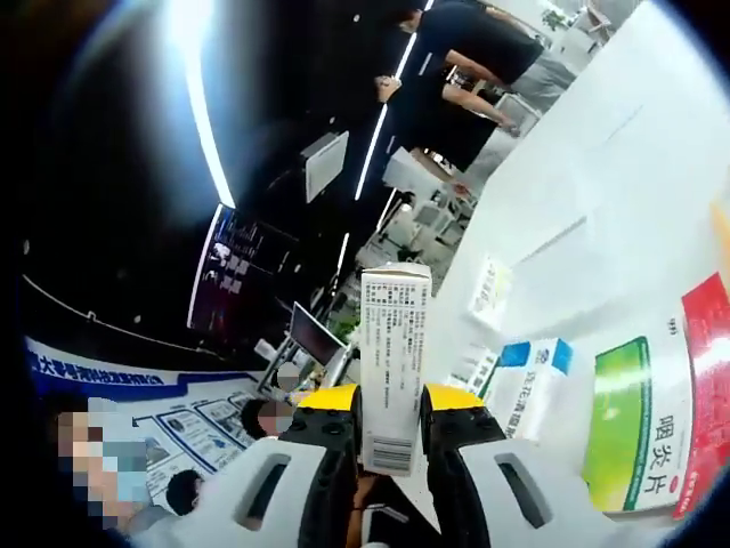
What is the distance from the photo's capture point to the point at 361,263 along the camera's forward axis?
5.08m

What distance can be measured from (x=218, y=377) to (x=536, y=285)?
4080mm

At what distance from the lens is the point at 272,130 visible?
221.6 centimetres

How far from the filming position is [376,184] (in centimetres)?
444.4

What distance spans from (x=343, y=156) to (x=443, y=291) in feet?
12.52

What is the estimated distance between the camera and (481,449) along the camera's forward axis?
55 millimetres

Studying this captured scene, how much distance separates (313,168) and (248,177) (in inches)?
43.65

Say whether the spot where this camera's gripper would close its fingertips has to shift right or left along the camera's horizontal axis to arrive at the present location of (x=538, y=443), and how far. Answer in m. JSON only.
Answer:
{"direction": "right", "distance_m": 0.113}

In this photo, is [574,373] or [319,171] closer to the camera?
[574,373]

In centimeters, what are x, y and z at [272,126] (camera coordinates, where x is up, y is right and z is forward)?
(177.0, -136.7, 216.5)

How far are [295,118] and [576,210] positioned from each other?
321.4 centimetres

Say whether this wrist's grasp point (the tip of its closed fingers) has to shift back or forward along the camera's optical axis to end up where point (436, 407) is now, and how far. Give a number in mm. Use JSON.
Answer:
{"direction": "back", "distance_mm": 45}

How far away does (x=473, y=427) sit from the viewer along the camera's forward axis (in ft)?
0.22

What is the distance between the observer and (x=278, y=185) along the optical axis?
293.4cm

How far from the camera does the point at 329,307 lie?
5159 millimetres

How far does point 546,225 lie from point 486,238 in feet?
0.85

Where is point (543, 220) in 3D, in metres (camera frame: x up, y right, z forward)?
(0.097, 0.263, 0.344)

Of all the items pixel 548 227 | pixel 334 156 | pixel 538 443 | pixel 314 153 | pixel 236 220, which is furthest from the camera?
pixel 334 156

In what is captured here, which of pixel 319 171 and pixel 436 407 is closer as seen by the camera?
pixel 436 407

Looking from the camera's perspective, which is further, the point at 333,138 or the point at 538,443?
the point at 333,138

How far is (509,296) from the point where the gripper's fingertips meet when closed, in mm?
273

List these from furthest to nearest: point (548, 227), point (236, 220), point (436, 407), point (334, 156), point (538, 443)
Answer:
point (334, 156) > point (236, 220) > point (548, 227) > point (538, 443) > point (436, 407)

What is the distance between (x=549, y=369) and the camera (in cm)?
16.7

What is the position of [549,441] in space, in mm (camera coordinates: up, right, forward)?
(-131, 129, 129)

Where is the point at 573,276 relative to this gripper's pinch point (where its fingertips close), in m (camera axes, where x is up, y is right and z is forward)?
(0.057, 0.197, 0.088)

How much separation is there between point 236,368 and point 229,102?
4.31 m

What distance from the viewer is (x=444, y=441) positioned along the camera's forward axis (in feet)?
0.21
